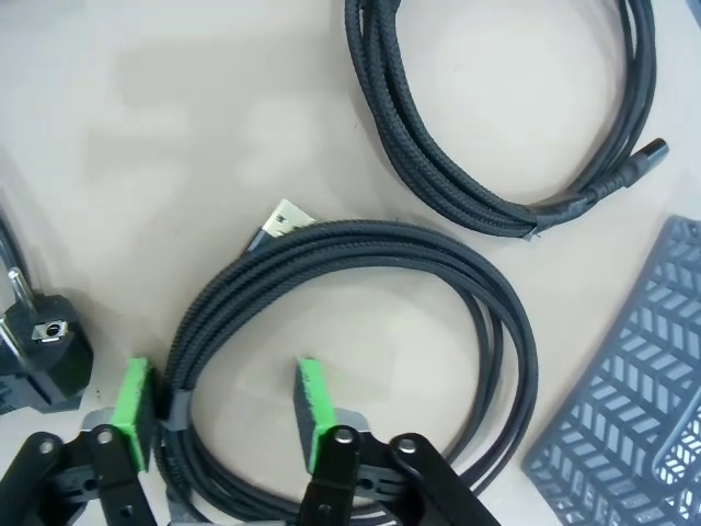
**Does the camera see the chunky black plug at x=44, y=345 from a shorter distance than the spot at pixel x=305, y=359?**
yes

